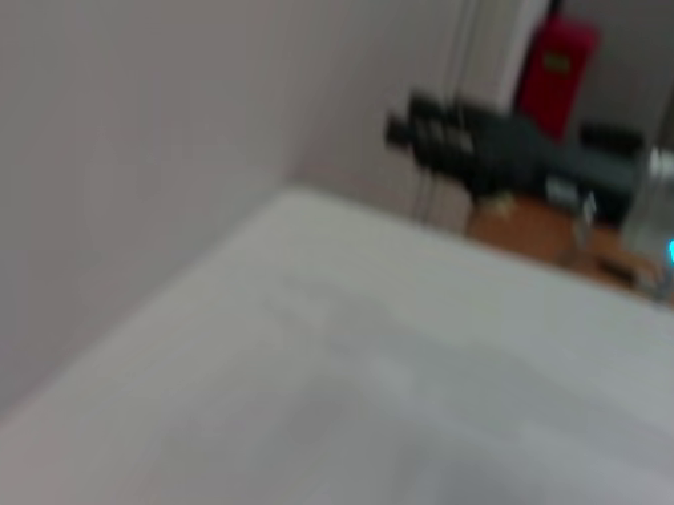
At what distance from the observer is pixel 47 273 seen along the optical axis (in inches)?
19.89

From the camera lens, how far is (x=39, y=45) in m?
0.429

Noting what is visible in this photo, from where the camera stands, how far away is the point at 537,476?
0.554 m

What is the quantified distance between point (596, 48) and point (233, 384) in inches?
72.25

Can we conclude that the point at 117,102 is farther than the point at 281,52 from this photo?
No

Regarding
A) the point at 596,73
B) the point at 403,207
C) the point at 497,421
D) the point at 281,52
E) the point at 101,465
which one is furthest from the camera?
the point at 596,73

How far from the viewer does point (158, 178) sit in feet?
1.953

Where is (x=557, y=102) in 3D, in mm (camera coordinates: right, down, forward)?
(593, -404, 2193)

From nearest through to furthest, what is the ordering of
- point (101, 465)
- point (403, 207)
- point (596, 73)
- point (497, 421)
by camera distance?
1. point (101, 465)
2. point (497, 421)
3. point (403, 207)
4. point (596, 73)

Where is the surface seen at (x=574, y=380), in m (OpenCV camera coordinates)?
(0.195, 0.105, 0.674)

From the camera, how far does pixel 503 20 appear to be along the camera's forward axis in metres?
1.340

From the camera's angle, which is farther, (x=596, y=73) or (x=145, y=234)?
(x=596, y=73)

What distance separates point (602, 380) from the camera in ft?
2.237

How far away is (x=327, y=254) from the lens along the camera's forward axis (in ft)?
2.657

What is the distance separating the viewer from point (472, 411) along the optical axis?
1.998ft

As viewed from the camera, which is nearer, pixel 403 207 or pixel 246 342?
pixel 246 342

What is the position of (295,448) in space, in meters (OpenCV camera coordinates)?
(-0.027, 0.128, 0.534)

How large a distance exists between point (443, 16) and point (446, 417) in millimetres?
780

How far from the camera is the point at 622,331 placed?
770 millimetres

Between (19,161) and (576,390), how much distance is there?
455mm

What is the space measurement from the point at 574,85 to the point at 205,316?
1738mm

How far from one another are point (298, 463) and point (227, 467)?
1.80 inches

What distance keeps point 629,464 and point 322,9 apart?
0.480 metres
